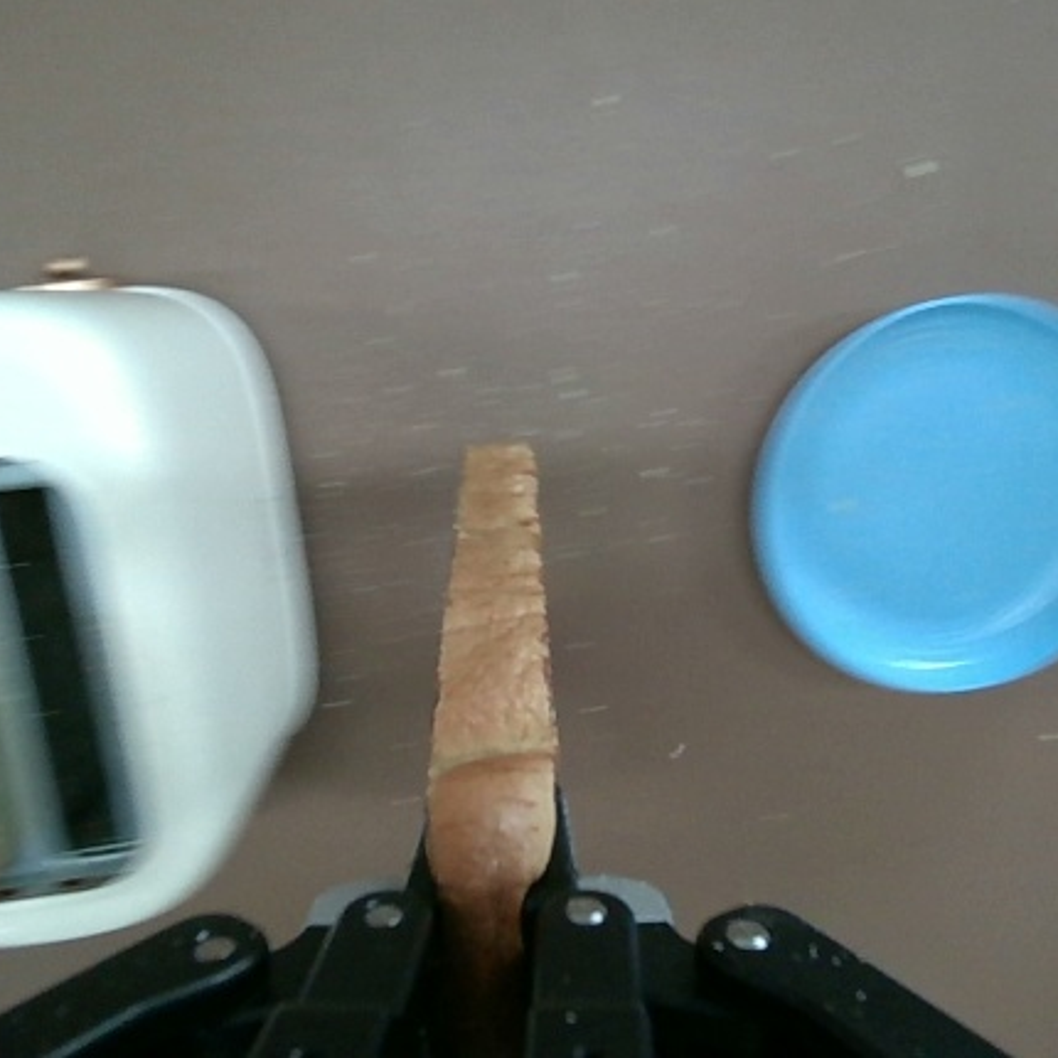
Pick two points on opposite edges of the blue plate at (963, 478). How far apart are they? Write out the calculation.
Physical span: about 19.7 cm
Opposite edges: (960, 296), (960, 690)
Apparent span = 690 - 296 = 394 px
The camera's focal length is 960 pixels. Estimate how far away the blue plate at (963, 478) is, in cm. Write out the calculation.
Depth = focal length * physical span / apparent span = 960 * 19.7 / 394 = 48.0 cm
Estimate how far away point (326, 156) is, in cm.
43.6
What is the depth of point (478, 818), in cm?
12.2
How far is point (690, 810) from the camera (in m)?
0.51
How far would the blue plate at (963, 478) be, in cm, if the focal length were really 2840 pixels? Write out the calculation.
Depth = focal length * physical span / apparent span = 2840 * 19.7 / 394 = 142.0 cm
